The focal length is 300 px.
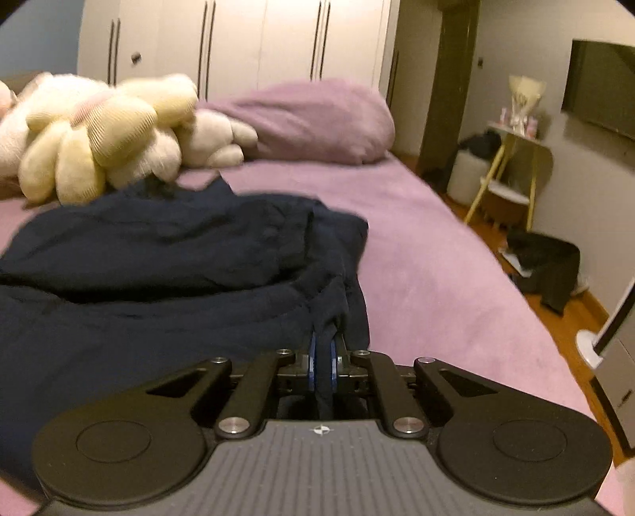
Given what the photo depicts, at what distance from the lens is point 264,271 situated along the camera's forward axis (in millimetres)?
269

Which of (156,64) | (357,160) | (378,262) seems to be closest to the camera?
(378,262)

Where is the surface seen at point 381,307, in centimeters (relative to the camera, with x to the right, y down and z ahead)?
(6.0, 3.8, 29.6)

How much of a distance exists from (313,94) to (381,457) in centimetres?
82.7

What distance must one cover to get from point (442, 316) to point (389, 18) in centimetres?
218.0

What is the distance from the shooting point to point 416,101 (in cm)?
313.8

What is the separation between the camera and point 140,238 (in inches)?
10.88

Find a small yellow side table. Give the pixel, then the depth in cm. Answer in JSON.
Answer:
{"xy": [485, 180], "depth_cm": 159.9}

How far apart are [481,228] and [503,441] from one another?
205.7 cm

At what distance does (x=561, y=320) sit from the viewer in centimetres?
107.8

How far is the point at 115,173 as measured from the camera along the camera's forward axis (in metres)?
0.456

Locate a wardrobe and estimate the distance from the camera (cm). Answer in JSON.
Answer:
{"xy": [238, 44], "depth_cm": 152.6}

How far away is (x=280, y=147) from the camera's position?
69.2cm

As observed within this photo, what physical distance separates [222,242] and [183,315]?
10.1cm

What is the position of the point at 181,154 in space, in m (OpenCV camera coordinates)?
(-0.322, -0.261, 0.587)

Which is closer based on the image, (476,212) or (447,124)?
(476,212)

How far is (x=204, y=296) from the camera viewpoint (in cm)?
24.6

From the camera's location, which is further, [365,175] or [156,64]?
[156,64]

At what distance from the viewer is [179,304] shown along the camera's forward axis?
222 millimetres
